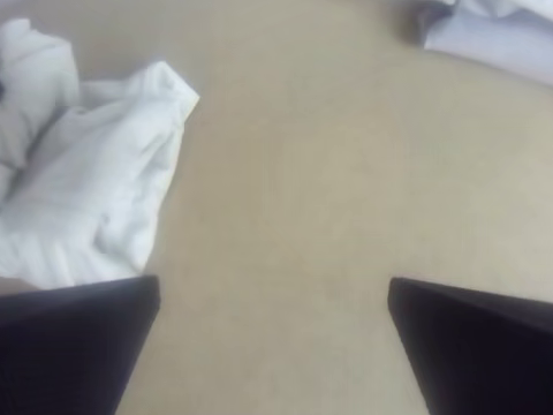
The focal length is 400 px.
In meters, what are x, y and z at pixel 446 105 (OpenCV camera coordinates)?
(0.103, -0.061, 0.219)

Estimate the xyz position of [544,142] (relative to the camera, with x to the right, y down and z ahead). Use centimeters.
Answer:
(15.7, -3.6, 19.1)

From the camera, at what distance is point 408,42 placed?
0.24m

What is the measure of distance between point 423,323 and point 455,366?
16 mm

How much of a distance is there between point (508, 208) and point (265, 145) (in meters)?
0.15

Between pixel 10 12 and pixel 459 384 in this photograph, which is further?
pixel 10 12

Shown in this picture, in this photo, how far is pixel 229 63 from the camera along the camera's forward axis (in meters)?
0.28

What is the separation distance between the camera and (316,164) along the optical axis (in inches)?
8.99

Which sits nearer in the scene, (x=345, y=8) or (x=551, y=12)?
(x=551, y=12)

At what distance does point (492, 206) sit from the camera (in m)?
0.19

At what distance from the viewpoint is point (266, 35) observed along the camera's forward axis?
285 millimetres

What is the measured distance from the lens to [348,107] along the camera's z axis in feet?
0.78

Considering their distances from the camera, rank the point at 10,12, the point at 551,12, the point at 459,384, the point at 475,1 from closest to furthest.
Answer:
the point at 459,384 → the point at 551,12 → the point at 475,1 → the point at 10,12

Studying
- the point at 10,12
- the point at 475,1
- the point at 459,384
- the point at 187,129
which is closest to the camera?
the point at 459,384

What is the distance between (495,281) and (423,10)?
18.8 centimetres

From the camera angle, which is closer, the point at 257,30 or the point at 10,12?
the point at 257,30

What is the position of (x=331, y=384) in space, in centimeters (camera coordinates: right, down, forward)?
(2.6, 8.6, 17.8)

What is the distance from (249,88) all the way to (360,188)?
4.36 inches

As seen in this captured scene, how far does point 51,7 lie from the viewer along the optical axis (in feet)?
1.48

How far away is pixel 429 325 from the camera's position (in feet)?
0.28

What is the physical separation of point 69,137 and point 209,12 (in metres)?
0.17

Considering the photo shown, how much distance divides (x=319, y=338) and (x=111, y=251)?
0.13 meters

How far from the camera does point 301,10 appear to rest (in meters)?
0.29
